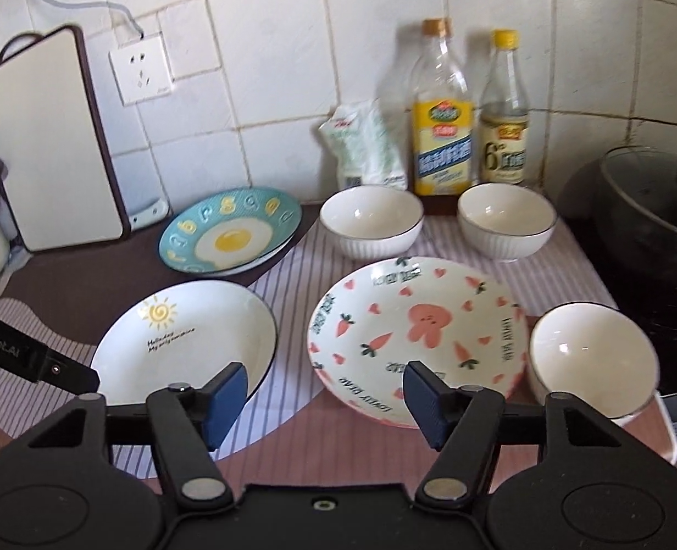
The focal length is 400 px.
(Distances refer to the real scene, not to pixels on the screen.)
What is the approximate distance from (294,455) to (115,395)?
190mm

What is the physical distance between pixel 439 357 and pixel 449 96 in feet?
0.998

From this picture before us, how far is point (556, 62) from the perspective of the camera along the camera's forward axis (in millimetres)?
444

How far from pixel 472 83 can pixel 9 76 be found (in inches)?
27.76

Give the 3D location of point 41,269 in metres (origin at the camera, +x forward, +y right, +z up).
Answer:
(0.565, -0.504, 0.010)

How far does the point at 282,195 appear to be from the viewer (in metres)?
0.569

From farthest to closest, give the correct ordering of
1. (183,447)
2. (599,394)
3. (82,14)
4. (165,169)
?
1. (165,169)
2. (82,14)
3. (599,394)
4. (183,447)

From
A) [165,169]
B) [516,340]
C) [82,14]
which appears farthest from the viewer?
[165,169]

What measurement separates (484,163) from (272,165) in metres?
0.300

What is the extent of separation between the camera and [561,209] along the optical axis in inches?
23.04

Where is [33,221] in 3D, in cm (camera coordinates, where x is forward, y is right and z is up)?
(58.3, -54.4, 9.8)

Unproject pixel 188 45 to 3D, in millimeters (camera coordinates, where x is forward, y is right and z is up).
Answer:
(460, -198, 308)

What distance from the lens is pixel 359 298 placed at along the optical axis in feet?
1.343

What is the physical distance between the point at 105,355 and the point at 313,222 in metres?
0.320

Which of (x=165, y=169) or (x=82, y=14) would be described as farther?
(x=165, y=169)

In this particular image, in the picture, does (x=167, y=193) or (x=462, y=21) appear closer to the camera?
(x=462, y=21)

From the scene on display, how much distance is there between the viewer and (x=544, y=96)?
0.479m

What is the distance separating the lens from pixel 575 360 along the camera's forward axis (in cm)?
30.5

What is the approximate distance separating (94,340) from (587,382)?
52.2 cm

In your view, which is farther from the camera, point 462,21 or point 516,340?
point 462,21

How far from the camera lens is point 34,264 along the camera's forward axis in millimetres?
583

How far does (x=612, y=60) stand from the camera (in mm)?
424

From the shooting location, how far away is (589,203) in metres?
0.571
